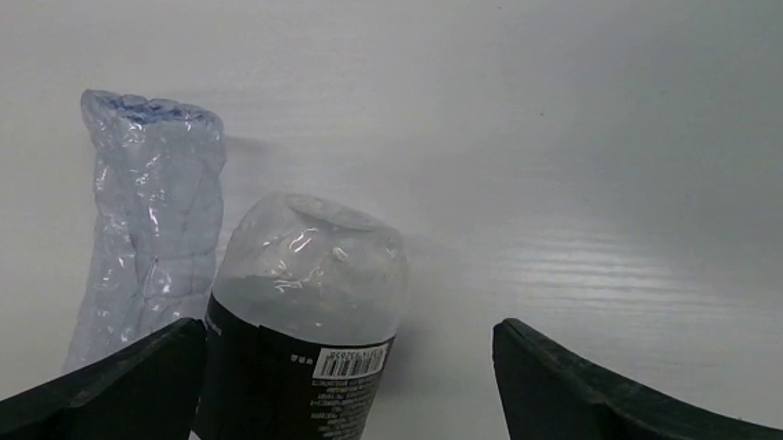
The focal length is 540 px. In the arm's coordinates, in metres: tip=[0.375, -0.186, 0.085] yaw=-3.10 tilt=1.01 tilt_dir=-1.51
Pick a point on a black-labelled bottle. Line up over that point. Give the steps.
Black-labelled bottle: at (299, 374)
Where the gripper would land: (350, 331)
Gap right in the image: about -0.015 m
Gap up in the image: about -0.012 m
Image right, in the arm's axes = (cos(yaw), sin(yaw)) = (cos(-3.10), sin(-3.10)) = (-0.999, -0.042)
Image up, in the arm's axes = (-sin(yaw), cos(yaw)) = (0.042, -0.999)
Move = gap right * image right + gap up * image up = -0.015 * (-0.999, -0.042) + (-0.012) * (0.042, -0.999) = (0.014, 0.013) m
Goal = tip + move = (0.375, -0.186) + (0.014, 0.013) = (0.389, -0.173) m
Length of the move = sqrt(0.014^2 + 0.013^2) = 0.019 m
Lined up already (within 0.02 m)? 0.019 < 0.02, so yes
